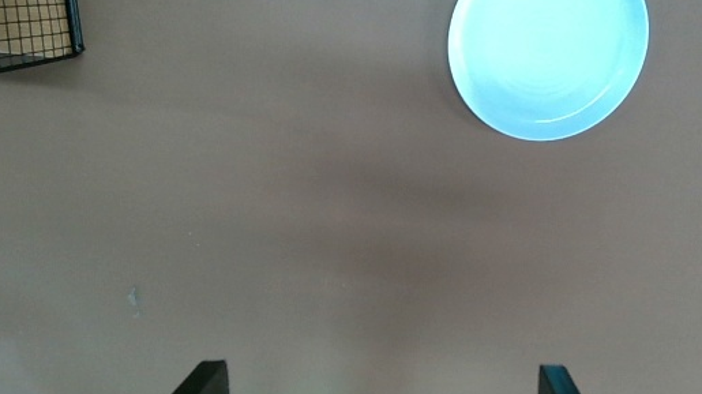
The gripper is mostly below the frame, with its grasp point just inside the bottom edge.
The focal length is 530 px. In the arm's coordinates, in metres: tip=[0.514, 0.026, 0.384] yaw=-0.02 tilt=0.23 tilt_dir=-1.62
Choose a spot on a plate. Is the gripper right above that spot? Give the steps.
Plate: pixel (548, 40)
Where the gripper would land: (410, 113)
Gap right in the image ≈ 0.133 m
Gap up in the image ≈ 0.071 m
Image right, in the arm's axes = (cos(yaw), sin(yaw)) = (cos(-0.02), sin(-0.02)) = (1.000, -0.020)
Image up, in the arm's axes = (-sin(yaw), cos(yaw)) = (0.020, 1.000)
Move = gap right × image right + gap up × image up = 0.133 × (1.000, -0.020) + 0.071 × (0.020, 1.000) = (0.134, 0.068) m
Goal = tip + move = (0.514, 0.026) + (0.134, 0.068) = (0.648, 0.094) m
Length of the move = √(0.134² + 0.068²) = 0.150 m
Lined up (within 0.02 m)? 0.150 ≥ 0.02, so no
